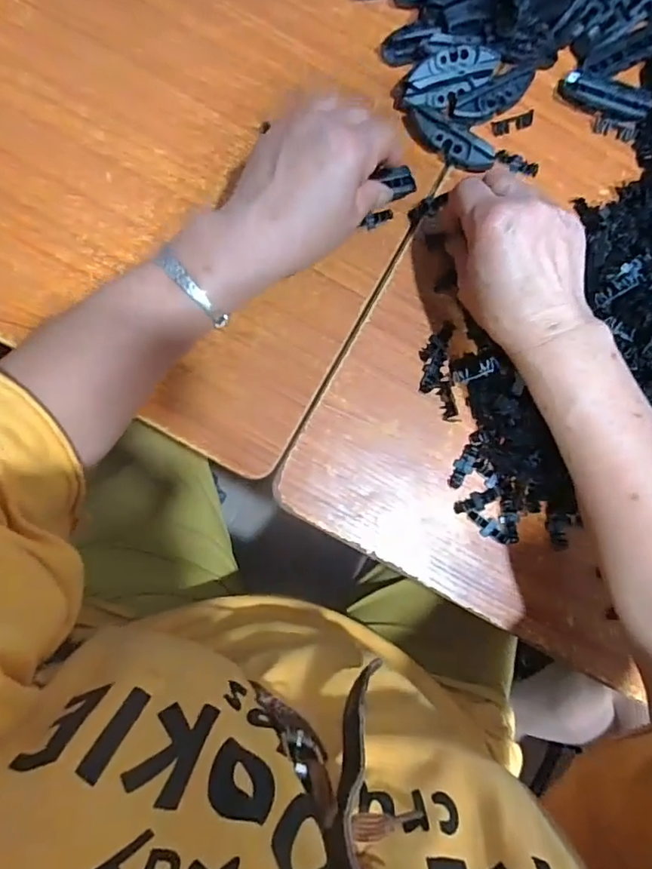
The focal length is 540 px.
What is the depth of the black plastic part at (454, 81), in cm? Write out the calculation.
Endpoints: (401, 107), (493, 50)
True size ≈ 8.0 cm
Size in the image = √((493 − 401)² + (107 − 50)²) = 108 px
Distance = focal length × true size / size in the image = 540 × 8.0 / 108 = 40.0 cm
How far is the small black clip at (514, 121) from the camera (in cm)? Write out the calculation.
Endpoints: (490, 130), (533, 117)
True size ≈ 3.6 cm
Size in the image = √((533 − 490)² + (130 − 117)²) = 45 px
Distance = focal length × true size / size in the image = 540 × 3.6 / 45 = 43.2 cm
